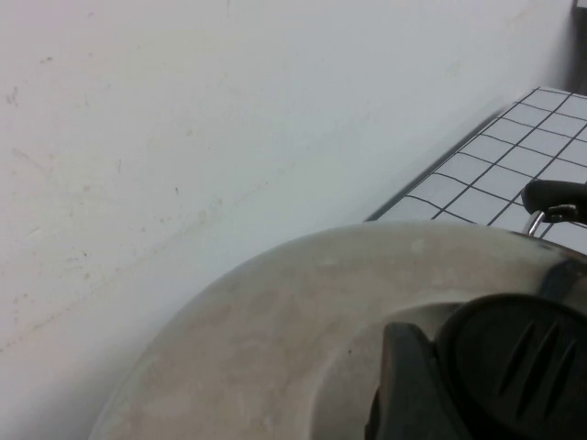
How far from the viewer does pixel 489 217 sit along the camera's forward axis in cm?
40.5

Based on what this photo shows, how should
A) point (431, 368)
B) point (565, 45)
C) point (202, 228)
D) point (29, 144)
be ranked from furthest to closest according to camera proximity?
1. point (565, 45)
2. point (202, 228)
3. point (29, 144)
4. point (431, 368)

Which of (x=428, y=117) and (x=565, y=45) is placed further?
(x=565, y=45)

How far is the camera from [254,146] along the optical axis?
1.046 ft

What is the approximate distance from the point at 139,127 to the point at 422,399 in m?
0.208

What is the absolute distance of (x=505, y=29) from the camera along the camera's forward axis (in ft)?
1.779

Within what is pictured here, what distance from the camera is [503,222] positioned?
1.314 ft

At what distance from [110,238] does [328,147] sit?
0.170m

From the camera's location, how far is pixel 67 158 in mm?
233

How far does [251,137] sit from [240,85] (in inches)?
1.24

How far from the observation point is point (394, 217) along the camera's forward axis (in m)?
0.412

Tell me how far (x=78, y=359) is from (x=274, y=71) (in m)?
0.184

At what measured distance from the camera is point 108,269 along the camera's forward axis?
10.56 inches

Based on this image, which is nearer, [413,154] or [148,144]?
[148,144]

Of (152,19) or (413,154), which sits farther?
(413,154)

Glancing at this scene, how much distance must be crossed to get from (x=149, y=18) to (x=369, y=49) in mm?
180

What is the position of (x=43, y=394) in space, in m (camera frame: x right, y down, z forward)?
(-0.116, 0.079, 0.263)

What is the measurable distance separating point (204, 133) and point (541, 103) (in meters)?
0.403

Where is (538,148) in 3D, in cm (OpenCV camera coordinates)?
(21.5, -6.8, 48.2)

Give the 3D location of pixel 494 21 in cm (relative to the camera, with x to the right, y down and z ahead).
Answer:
(18.9, -19.0, 51.6)

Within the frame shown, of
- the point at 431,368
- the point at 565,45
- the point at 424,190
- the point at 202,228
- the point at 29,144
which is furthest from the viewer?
the point at 565,45

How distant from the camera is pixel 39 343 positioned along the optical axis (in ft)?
0.830

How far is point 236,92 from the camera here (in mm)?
295
